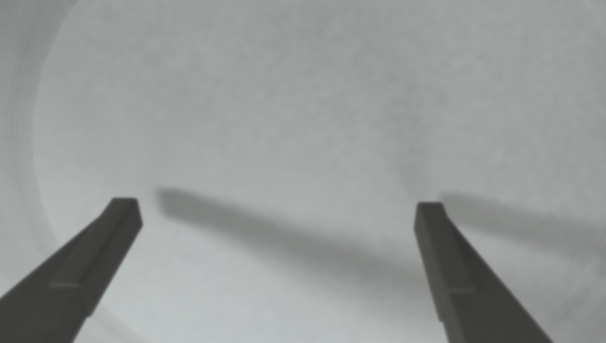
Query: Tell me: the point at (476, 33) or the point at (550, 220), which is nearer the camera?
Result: the point at (476, 33)
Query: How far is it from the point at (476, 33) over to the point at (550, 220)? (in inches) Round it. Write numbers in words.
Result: two inches
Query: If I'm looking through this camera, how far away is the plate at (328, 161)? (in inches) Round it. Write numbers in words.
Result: four inches
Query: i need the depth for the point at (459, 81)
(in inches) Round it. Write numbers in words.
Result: four inches
